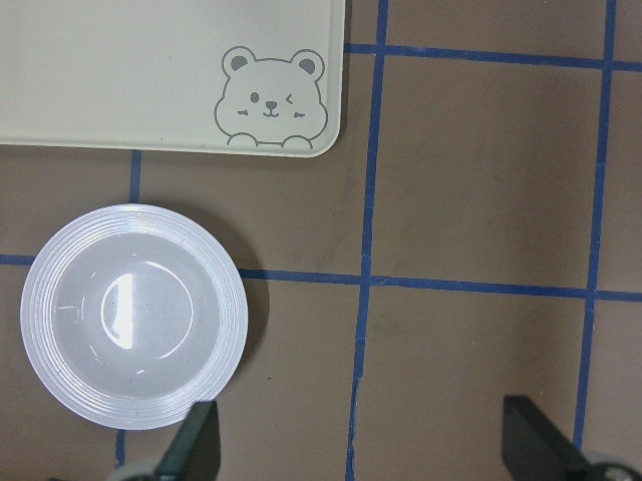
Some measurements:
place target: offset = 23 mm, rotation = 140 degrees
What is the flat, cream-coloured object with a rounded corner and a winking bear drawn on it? It looks like a tray.
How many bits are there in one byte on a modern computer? Eight bits
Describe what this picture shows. A brown surface marked with a grid of blue lines holds a round white plate and part of a cream tray with a bear drawing, with dark gripper fingers at the bottom edge.
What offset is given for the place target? The offset given is 23 mm.
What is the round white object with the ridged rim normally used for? It is normally used for serving or holding food.
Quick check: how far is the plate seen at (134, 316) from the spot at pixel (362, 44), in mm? 365
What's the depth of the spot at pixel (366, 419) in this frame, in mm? 493
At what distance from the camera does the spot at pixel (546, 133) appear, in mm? 484
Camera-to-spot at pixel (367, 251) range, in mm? 487
